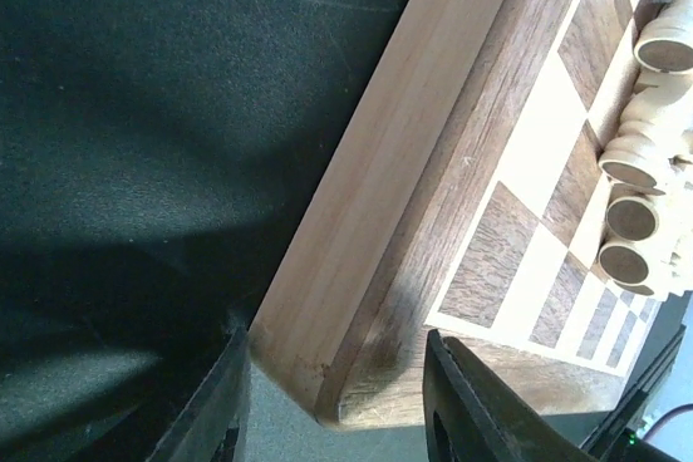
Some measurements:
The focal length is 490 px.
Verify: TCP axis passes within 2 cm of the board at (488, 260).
nope
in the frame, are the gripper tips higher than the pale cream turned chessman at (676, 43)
nope
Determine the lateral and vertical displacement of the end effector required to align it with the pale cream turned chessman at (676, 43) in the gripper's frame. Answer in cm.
right: 8.5 cm / up: 5.2 cm
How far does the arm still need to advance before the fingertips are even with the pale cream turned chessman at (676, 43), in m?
0.058 m
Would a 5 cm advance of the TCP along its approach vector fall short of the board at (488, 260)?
nope
